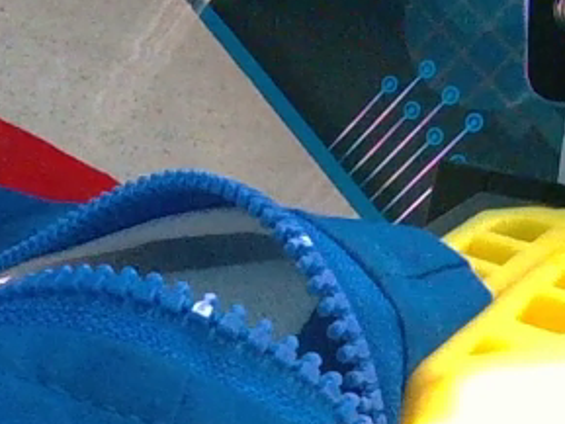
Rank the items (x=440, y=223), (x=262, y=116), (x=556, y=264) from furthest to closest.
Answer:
(x=262, y=116) > (x=440, y=223) > (x=556, y=264)

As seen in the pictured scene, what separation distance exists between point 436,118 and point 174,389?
725 millimetres

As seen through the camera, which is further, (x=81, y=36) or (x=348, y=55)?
(x=348, y=55)

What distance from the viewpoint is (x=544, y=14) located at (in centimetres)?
16.4

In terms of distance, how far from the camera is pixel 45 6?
2.097 ft

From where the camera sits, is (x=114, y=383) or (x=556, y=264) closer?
(x=114, y=383)

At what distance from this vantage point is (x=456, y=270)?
0.119m

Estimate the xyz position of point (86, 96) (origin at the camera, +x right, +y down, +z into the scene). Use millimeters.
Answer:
(-143, -84, 581)

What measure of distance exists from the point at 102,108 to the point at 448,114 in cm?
35.4

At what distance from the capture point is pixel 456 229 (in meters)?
0.146

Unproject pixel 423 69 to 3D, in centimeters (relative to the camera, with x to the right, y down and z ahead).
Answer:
(14.4, -14.4, 78.3)

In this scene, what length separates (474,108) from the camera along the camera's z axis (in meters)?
0.755

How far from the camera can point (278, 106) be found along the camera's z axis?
83.7 cm

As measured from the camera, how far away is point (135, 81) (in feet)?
2.124

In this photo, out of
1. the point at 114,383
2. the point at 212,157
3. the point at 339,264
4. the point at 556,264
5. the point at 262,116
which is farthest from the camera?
the point at 262,116

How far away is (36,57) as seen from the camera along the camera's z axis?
575mm

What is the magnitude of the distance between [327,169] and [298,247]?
27.58 inches

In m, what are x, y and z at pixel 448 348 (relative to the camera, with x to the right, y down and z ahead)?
(0.024, 0.020, 0.109)

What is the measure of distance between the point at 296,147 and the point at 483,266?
25.30 inches

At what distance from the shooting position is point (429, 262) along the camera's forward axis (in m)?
0.117

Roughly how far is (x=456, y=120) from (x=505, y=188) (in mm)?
606

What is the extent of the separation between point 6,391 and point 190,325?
20mm
